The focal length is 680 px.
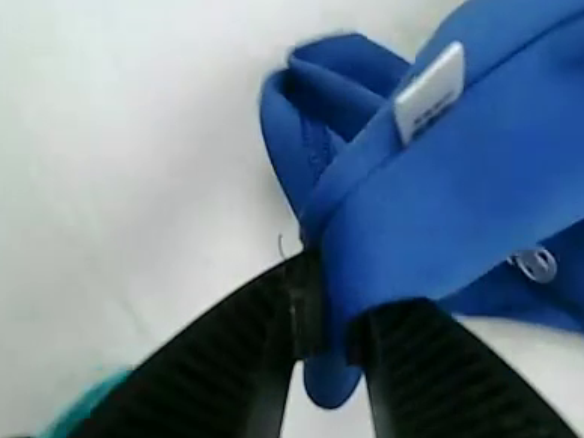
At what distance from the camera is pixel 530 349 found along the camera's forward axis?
0.234m

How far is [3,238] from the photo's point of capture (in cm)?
28.1

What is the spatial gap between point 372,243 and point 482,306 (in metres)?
0.116

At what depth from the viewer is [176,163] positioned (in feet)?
0.853

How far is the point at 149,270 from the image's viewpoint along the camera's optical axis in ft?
0.877

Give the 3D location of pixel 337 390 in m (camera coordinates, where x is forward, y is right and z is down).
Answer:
(0.138, 0.009, 0.034)

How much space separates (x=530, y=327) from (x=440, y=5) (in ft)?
0.378

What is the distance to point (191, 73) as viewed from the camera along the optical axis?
0.836 ft

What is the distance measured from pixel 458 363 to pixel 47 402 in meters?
0.225

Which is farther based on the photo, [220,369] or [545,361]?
[545,361]

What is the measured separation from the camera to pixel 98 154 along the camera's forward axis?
0.877 ft

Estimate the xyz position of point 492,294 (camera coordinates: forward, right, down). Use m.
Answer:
(0.226, 0.067, 0.025)

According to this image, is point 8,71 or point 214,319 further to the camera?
point 8,71

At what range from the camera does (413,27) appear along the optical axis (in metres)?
0.233

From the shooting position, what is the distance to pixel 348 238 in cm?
12.6

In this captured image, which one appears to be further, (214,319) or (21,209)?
(21,209)
